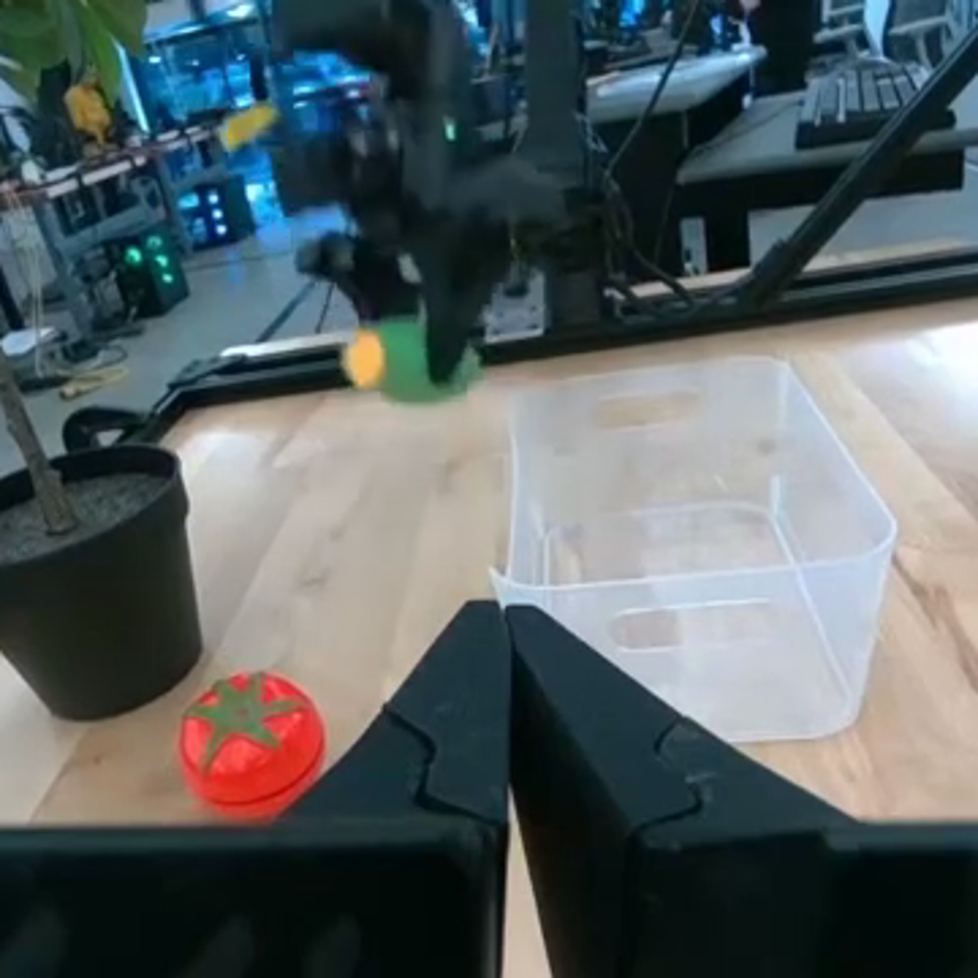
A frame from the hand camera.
<question>For someone standing opposite the camera and facing it, is the potted plant to their right or left of the tomato at (251, 745)?
Options: right | left</question>
<answer>right</answer>
<question>If the potted plant tows the tomato at (251, 745) behind it, which way is the pair heading in the image, left or right?
Options: left | right</question>
<answer>left</answer>
